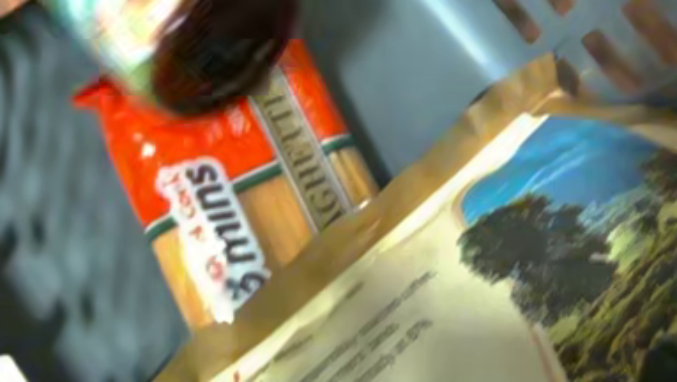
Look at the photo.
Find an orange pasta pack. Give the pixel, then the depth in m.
(228, 168), 0.213 m
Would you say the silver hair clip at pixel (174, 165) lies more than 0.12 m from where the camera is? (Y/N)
I can't spot any silver hair clip.
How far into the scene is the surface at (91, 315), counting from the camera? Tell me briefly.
Approximately 0.230 m.
